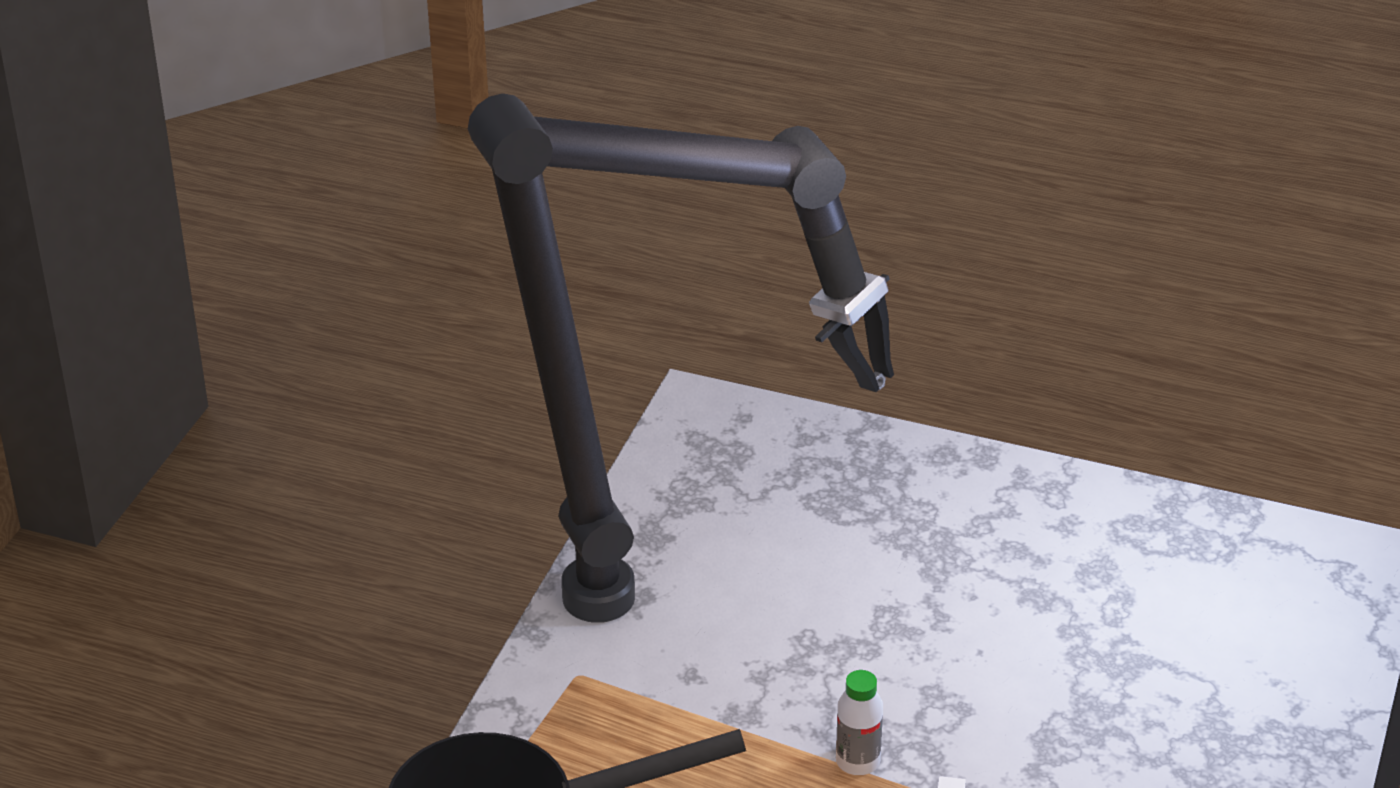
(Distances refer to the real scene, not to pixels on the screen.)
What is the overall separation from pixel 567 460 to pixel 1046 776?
561 millimetres

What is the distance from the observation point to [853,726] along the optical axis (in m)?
2.616

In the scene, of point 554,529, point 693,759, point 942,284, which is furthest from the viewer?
point 942,284

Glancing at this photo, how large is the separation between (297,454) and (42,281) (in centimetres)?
59.5

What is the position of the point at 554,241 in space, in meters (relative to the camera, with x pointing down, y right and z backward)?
(-0.142, -0.135, -2.534)

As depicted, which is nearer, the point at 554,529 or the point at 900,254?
the point at 554,529

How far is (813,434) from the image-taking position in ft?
10.058

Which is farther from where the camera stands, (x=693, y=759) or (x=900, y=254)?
(x=900, y=254)

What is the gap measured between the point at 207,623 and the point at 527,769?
1.391 metres

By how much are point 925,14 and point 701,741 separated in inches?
112.80

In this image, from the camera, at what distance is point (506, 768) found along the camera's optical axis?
8.509 ft

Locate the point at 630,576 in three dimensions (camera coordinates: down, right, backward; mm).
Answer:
(189, -72, -2831)

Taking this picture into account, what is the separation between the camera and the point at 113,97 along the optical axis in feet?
12.335

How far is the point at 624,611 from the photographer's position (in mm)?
2828

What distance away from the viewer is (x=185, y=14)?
4.791m

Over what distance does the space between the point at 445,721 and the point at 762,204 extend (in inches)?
51.68

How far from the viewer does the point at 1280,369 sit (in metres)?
4.310

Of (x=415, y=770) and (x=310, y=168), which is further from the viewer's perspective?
(x=310, y=168)

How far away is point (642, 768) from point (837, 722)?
0.727 feet

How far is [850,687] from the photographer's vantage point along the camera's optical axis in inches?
102.35

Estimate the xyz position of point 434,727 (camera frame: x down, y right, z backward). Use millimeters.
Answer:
(453, -360, -3705)

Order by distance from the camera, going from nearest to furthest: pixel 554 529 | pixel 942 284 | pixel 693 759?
pixel 693 759, pixel 554 529, pixel 942 284

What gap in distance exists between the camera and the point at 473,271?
14.850 ft
